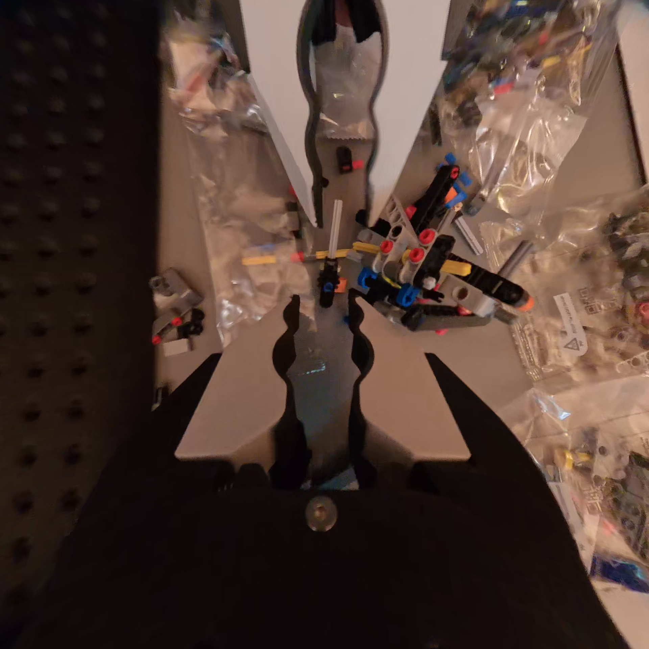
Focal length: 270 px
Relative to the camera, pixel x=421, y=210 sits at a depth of 148 mm.
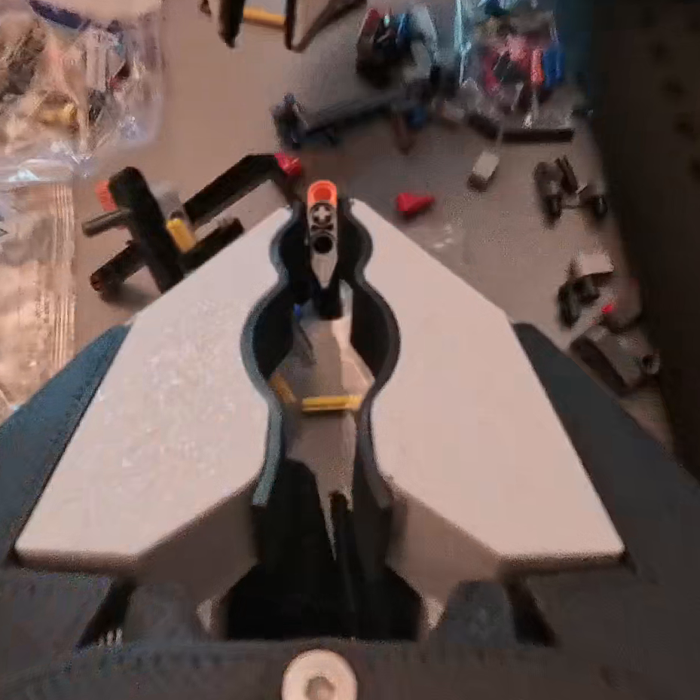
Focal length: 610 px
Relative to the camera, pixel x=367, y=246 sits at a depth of 115 mm.
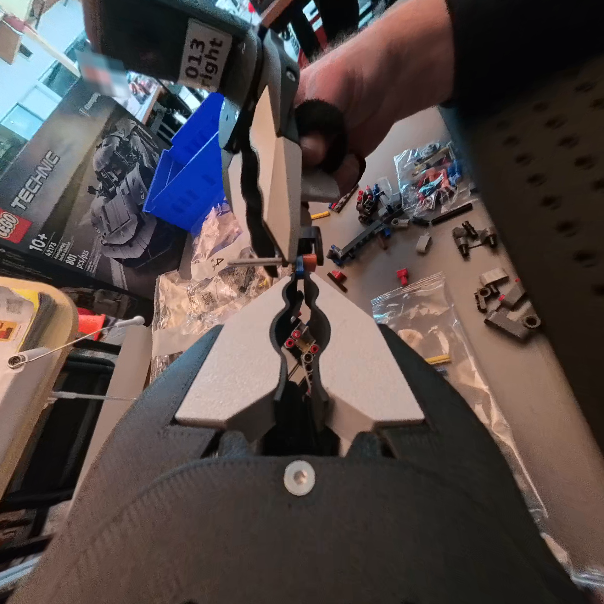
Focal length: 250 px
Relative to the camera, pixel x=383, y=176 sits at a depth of 282 mm.
